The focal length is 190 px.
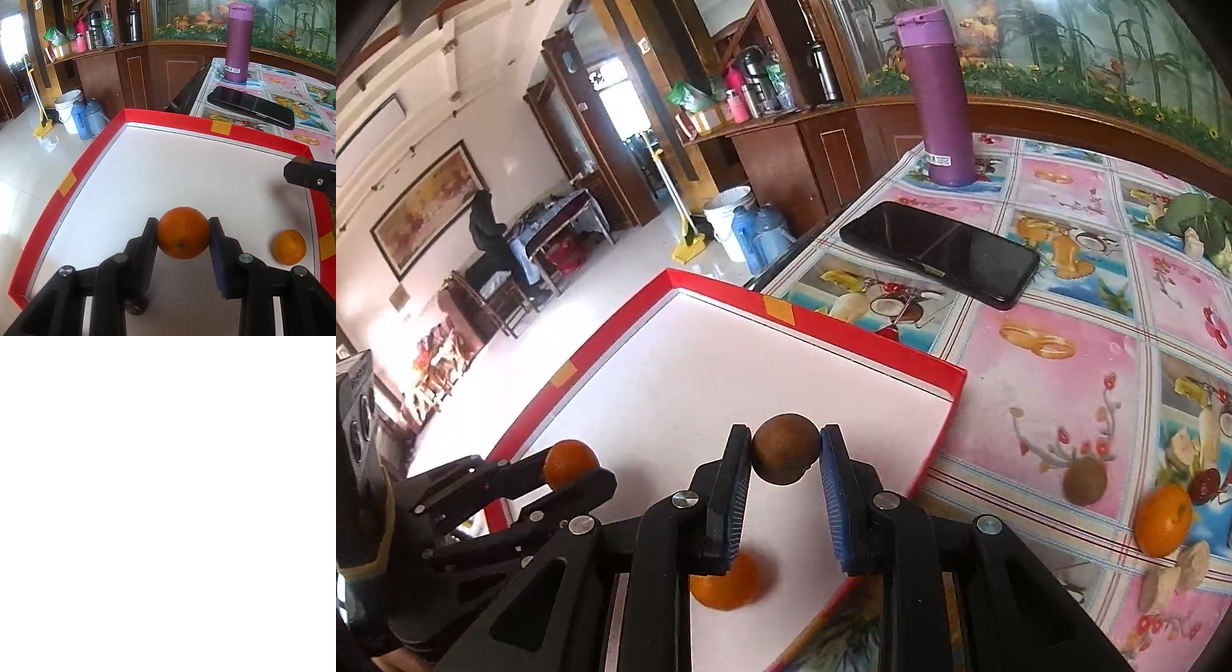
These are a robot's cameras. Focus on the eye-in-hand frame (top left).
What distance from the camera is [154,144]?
0.235m

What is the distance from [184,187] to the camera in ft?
0.620

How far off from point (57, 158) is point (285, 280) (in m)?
1.765

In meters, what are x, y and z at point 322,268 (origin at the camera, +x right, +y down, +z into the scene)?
(0.140, 0.092, 0.106)

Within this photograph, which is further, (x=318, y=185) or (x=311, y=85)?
(x=311, y=85)

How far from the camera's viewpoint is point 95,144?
0.672 ft

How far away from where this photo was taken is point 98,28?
1.206m

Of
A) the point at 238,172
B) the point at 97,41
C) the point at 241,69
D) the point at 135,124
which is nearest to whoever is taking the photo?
the point at 238,172

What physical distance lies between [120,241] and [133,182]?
6.5 centimetres

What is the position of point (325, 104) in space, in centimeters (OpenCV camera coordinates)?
(44.5, -19.1, 36.6)

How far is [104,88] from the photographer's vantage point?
4.528 ft

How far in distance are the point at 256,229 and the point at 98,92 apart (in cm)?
161.6

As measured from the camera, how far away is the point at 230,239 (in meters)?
0.089

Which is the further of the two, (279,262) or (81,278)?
(279,262)

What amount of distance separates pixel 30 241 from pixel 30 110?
11.321 feet

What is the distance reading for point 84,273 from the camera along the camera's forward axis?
0.070 m

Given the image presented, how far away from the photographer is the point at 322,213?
0.139m

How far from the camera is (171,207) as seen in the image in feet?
0.565

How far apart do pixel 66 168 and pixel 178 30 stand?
137.6 cm

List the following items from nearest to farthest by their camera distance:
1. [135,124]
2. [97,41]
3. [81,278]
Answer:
[81,278]
[135,124]
[97,41]

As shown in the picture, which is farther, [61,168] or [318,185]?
[61,168]

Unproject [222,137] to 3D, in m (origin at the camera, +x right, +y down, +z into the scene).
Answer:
(0.071, -0.040, 0.234)

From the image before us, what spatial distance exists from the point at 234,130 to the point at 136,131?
0.431ft
